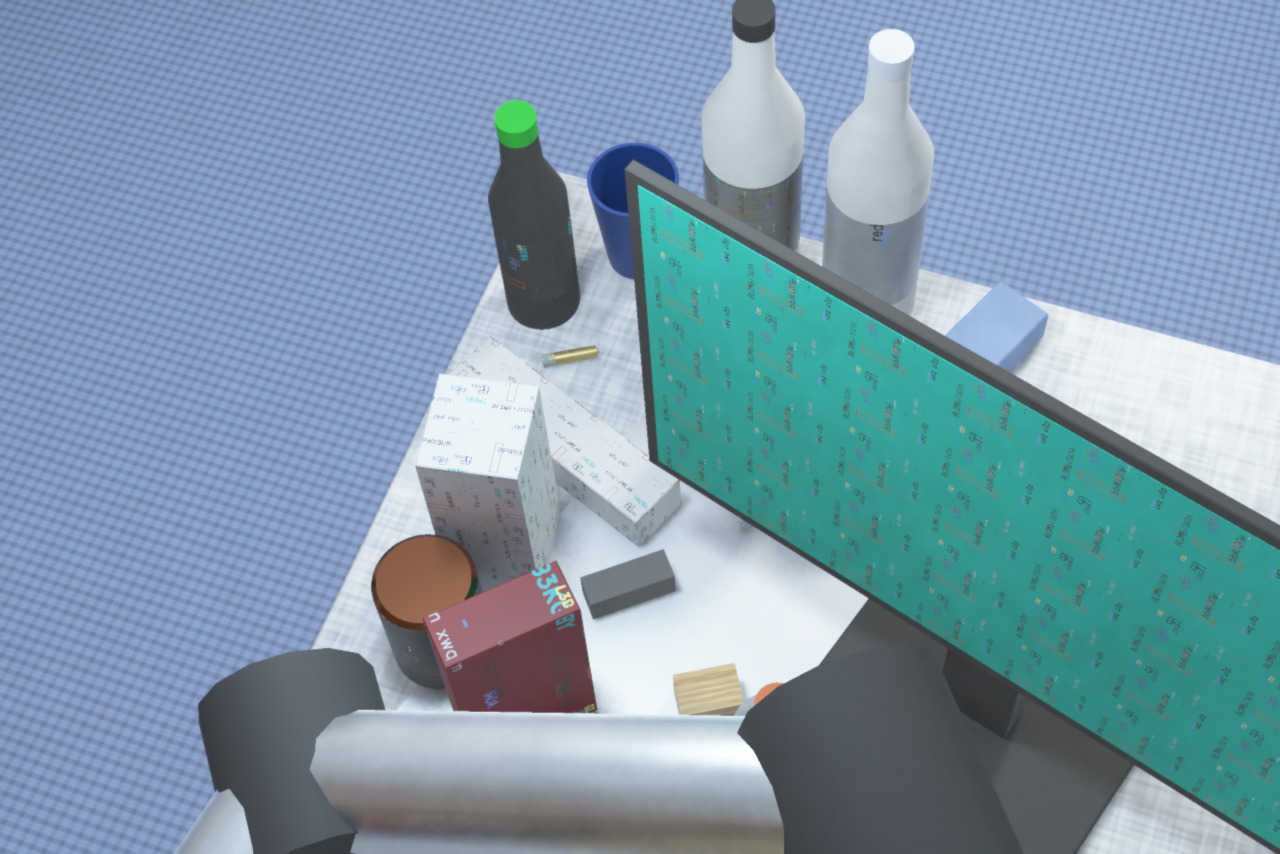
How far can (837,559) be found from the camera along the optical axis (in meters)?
1.309

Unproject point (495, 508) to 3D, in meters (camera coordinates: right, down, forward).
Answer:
(-0.099, 0.056, 1.350)

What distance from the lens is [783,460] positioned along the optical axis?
4.097 ft

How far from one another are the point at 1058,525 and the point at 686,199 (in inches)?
10.76

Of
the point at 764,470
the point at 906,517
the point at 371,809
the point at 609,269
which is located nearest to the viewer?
the point at 371,809

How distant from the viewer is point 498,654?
4.176 ft

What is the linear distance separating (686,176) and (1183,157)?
656 millimetres

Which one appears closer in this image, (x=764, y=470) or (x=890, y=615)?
(x=764, y=470)

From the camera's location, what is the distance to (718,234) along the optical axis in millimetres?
1088

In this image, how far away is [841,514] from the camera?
1254 millimetres

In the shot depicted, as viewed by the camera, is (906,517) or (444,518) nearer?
(906,517)

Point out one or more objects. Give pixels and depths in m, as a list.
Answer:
- box (490,475): 1.309 m
- bottle (532,225): 1.467 m

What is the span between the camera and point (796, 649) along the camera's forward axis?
1.436 metres

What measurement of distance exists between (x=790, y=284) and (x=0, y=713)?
4.953 ft

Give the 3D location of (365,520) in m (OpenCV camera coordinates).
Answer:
(-0.332, 0.113, 2.385)

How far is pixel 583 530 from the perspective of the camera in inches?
58.80

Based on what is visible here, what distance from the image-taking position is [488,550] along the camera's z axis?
4.624 ft

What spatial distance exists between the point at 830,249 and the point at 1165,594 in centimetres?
50.6
